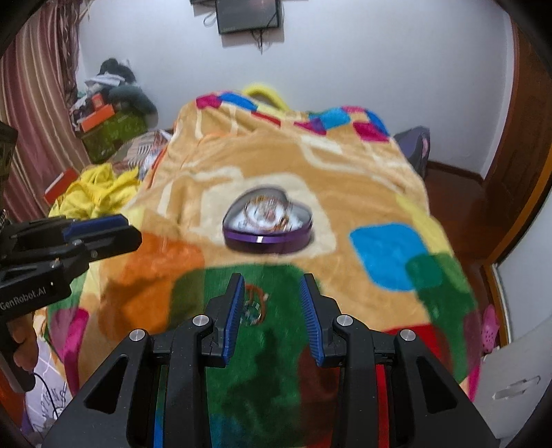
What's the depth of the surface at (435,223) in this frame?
26.5 centimeters.
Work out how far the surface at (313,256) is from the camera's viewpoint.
Approximately 22.6 centimeters.
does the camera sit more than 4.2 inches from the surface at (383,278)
yep
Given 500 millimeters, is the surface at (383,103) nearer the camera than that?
nope
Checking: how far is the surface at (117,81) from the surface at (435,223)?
Approximately 200.2 centimeters.
